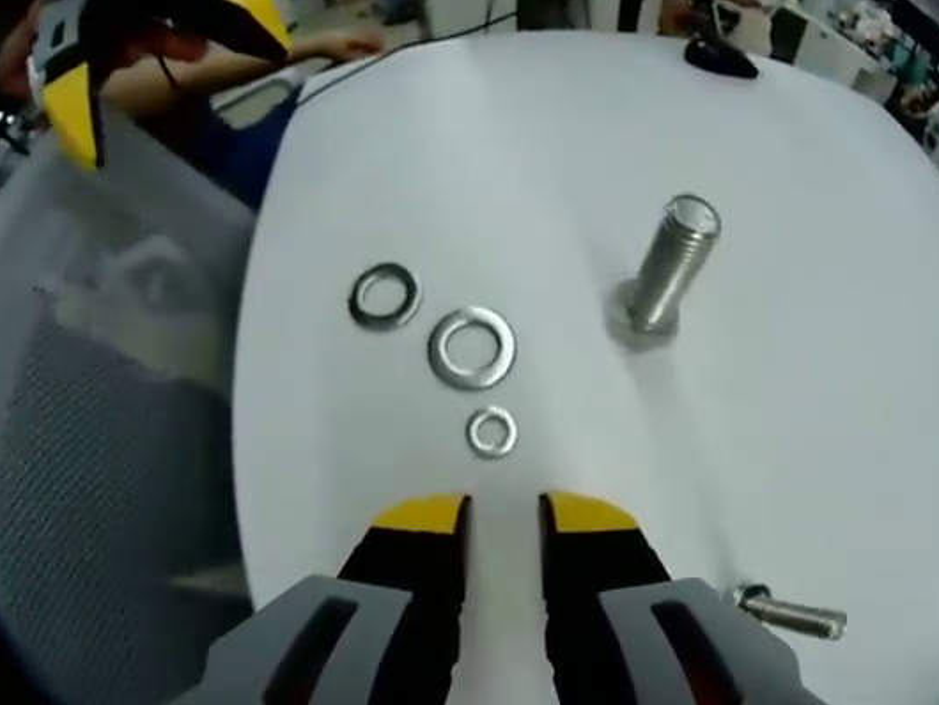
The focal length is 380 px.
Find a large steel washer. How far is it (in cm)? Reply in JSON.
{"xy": [473, 348], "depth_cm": 15.5}
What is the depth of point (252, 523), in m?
0.121
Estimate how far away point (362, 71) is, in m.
0.305
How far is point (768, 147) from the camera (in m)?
0.224
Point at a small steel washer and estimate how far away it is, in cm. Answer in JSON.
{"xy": [489, 431], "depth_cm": 13.8}
